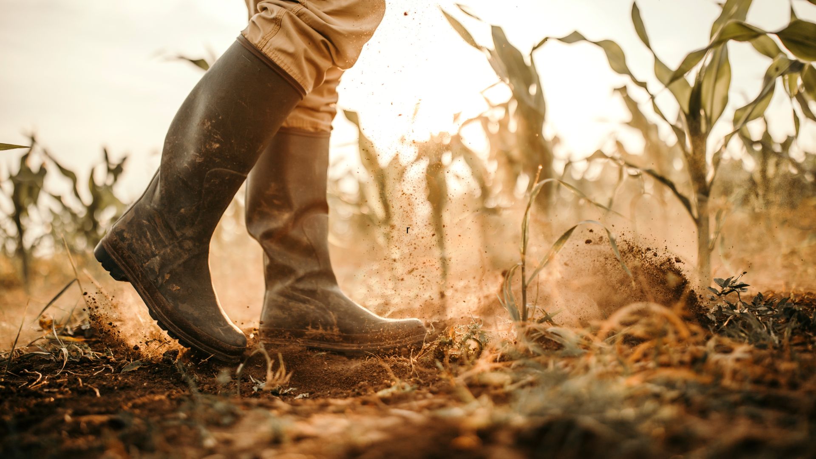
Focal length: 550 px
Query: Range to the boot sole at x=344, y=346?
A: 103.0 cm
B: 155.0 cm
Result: A
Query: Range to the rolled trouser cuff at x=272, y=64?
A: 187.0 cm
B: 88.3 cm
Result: B
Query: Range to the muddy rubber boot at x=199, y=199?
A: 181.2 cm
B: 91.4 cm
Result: B
